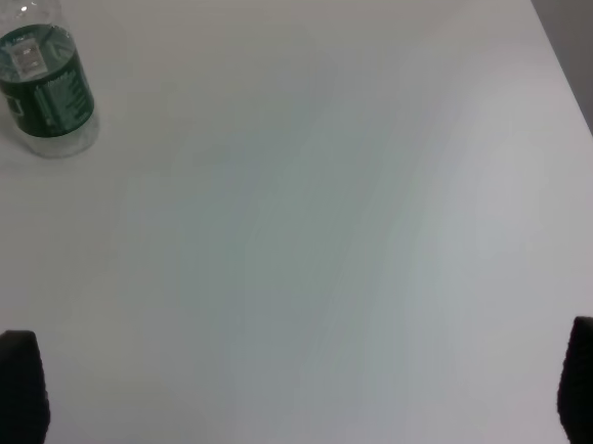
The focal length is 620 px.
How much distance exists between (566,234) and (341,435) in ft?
0.724

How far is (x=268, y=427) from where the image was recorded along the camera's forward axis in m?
0.337

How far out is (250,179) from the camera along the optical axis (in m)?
0.450

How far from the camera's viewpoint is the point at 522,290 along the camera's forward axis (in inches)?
16.05

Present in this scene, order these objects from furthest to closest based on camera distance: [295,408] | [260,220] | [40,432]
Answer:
[260,220]
[295,408]
[40,432]

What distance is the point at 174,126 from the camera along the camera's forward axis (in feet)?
1.568

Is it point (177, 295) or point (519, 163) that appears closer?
point (177, 295)

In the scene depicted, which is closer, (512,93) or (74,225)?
(74,225)

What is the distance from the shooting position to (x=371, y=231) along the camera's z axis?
1.404 ft

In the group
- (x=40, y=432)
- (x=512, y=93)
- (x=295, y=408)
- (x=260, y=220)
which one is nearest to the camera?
(x=40, y=432)

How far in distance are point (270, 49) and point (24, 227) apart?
0.854 feet

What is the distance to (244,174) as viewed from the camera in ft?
1.485

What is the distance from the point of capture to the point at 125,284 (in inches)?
15.20

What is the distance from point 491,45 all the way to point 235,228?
316 millimetres

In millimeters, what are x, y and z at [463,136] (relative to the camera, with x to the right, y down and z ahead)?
(132, -68, 496)

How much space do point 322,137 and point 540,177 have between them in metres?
0.167

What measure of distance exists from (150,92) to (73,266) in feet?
0.564

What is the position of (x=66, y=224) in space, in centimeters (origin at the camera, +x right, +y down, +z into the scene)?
(-15.1, 0.2, 41.2)

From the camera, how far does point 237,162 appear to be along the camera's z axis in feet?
1.507

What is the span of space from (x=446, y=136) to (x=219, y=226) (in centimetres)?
19.8

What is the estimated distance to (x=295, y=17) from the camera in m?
0.581

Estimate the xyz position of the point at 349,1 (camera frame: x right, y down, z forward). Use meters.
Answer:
(0.051, -0.212, 0.606)

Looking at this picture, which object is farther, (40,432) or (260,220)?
(260,220)
